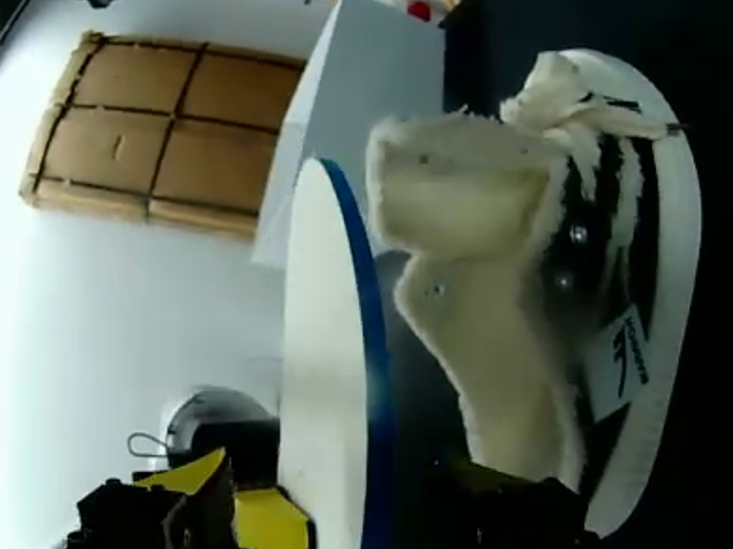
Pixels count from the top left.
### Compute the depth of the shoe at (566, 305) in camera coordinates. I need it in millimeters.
115 mm

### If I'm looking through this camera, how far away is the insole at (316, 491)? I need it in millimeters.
104 mm

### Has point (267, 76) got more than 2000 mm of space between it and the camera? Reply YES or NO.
NO

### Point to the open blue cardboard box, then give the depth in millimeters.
open blue cardboard box not found

